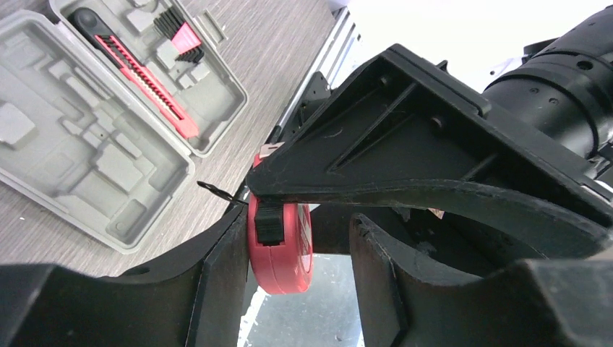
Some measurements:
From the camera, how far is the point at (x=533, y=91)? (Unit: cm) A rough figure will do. 14 cm.
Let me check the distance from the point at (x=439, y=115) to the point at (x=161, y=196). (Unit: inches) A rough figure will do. 12 in.
